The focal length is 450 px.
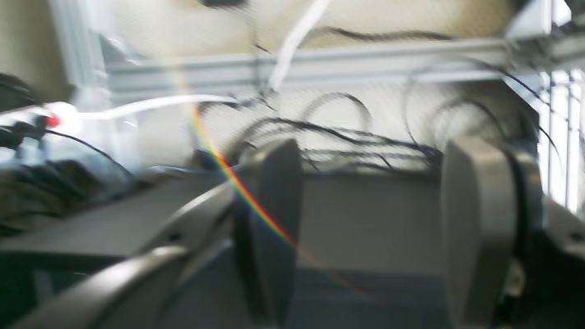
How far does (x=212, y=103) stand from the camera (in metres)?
0.568

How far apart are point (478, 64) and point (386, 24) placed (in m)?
0.109

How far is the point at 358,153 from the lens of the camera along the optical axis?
1.729 feet

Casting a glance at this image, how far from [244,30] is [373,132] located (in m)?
0.186

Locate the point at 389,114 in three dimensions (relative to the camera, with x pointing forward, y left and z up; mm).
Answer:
(506, -113, 57)

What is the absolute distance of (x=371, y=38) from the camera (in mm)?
496

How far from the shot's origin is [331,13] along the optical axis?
1.657 feet

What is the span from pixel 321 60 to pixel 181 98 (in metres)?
0.178

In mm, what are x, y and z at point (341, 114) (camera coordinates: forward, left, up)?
(525, -59, 58)

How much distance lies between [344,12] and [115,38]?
27.4 centimetres

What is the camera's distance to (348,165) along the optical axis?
53.3 cm

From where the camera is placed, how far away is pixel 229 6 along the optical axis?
0.539 m

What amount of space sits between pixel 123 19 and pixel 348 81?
0.903ft

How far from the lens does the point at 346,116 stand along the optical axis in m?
0.523

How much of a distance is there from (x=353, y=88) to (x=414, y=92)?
0.070 m

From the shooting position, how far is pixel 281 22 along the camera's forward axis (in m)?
0.524

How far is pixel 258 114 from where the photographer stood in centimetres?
55.5

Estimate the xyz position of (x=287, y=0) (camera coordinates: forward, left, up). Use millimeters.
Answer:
(517, 2, 181)
